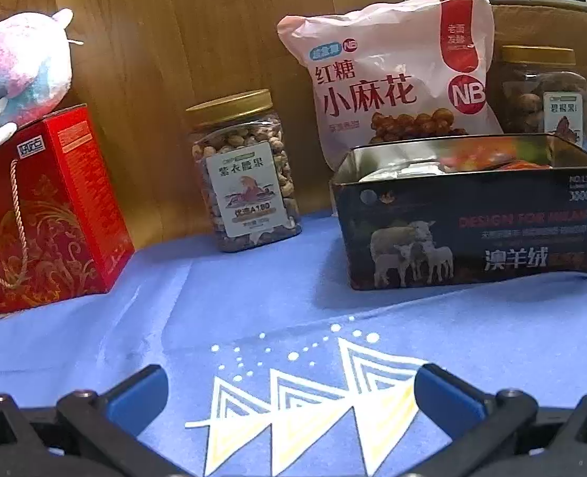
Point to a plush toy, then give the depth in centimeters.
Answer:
[6, 76], 27.0 centimeters

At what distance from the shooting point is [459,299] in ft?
0.803

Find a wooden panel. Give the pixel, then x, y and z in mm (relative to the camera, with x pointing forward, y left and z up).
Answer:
[207, 19], at (394, 97, 253)

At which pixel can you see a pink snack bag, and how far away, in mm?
[392, 82], 367 mm

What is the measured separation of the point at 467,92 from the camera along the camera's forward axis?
361 mm

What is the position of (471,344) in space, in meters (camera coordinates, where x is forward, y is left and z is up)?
(0.211, -0.106, -0.061)

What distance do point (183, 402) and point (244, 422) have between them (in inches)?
1.73

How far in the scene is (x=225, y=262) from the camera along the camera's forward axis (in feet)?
1.263

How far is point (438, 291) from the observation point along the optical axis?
0.269 meters

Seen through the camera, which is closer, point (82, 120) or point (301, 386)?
point (301, 386)

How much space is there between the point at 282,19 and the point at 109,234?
0.992ft

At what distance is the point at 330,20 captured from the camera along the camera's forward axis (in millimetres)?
373

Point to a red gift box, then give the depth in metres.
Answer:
(33, 208), 0.338 metres

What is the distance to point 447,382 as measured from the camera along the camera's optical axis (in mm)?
105

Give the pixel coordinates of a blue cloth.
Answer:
(233, 304)

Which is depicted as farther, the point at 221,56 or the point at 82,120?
the point at 221,56

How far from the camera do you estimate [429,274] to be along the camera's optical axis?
272 millimetres

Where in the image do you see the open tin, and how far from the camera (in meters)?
[471,225], 0.249 meters

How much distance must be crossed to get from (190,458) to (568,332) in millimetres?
235

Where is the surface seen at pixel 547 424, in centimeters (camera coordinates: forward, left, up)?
(7.2, -6.2, -4.3)

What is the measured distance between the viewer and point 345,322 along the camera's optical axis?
25.1 centimetres

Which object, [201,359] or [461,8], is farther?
[461,8]

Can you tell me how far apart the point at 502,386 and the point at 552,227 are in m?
0.125
